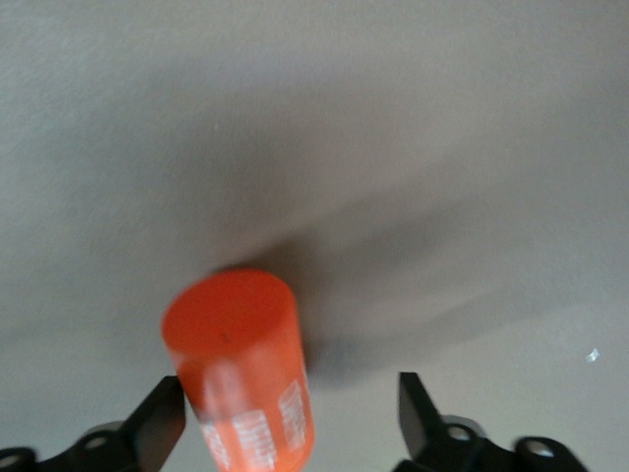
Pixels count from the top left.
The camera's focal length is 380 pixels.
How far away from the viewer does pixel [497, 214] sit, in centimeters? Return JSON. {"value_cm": 13.6}
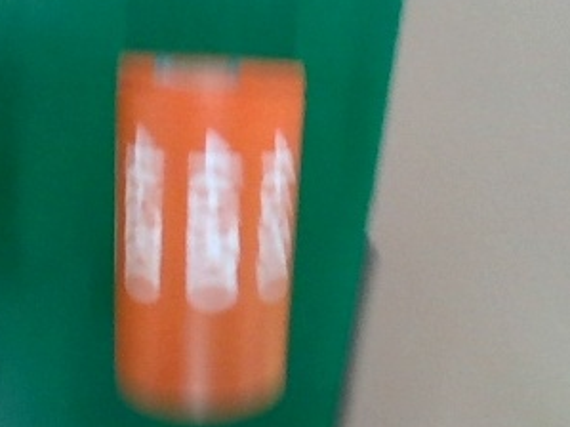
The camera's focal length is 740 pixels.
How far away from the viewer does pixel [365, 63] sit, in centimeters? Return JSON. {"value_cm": 20.9}
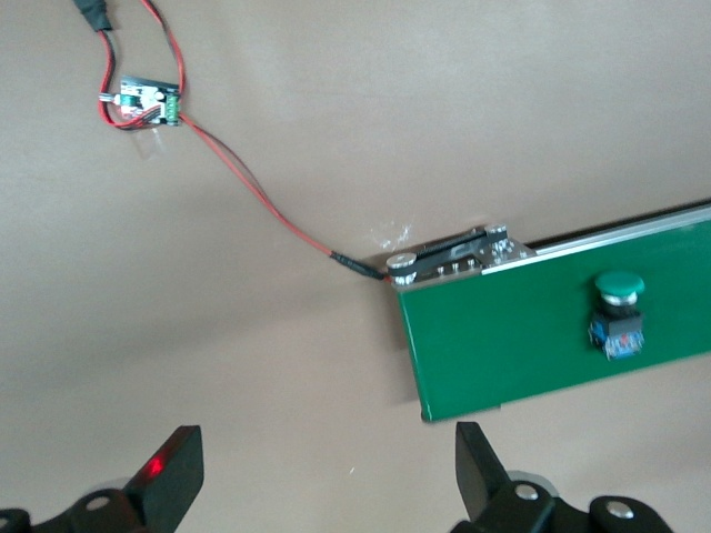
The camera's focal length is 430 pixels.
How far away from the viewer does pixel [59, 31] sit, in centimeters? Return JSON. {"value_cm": 36.1}
